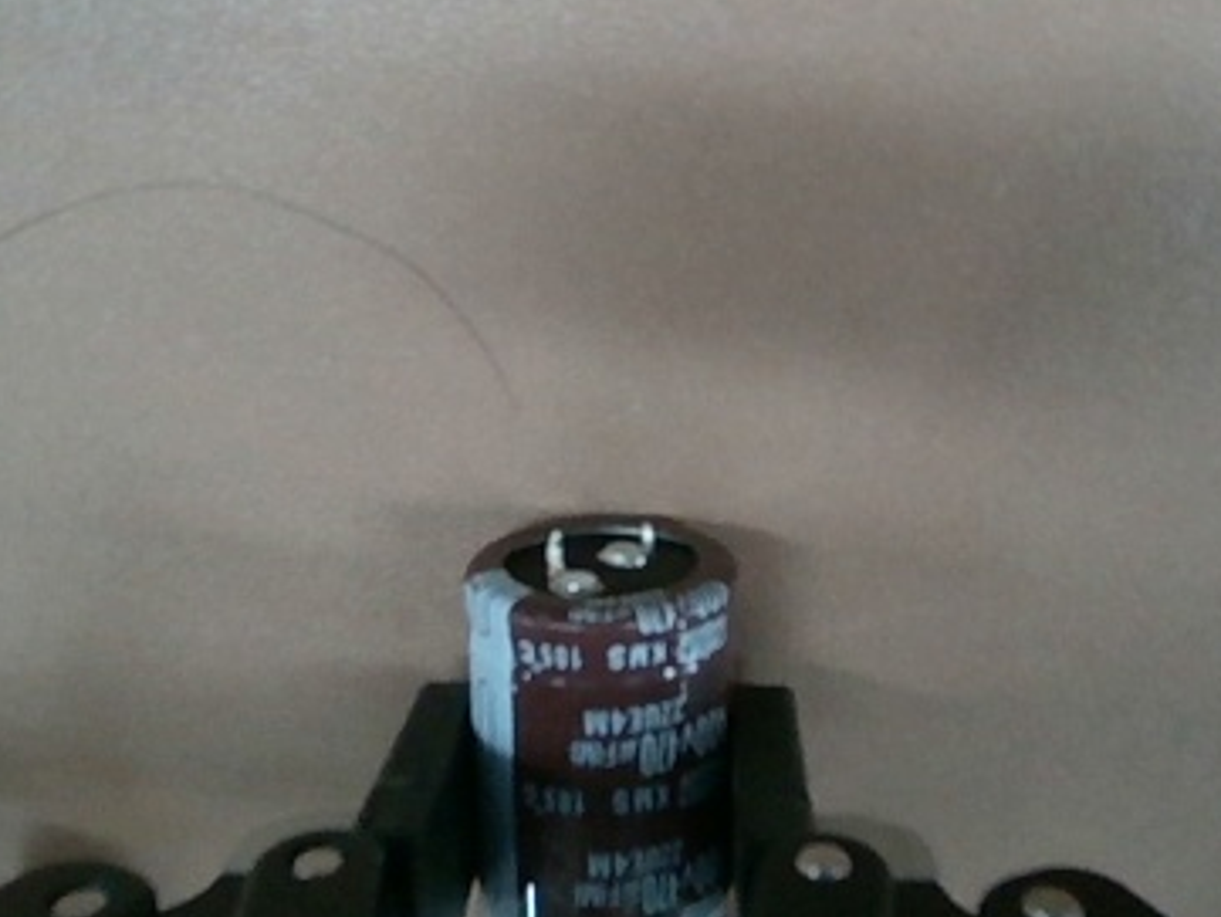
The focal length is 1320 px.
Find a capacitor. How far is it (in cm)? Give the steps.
Location: (600, 756)
Edges: (478, 761), (728, 761)
Span in the image = 728 - 478 = 250 px
Actual span ≈ 2.7 cm
Depth = focal length · actual span / span in the image = 1320 · 2.7 / 250 = 14.3 cm
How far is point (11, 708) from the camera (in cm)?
16.8
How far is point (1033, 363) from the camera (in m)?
0.16
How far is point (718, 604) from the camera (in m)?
0.14
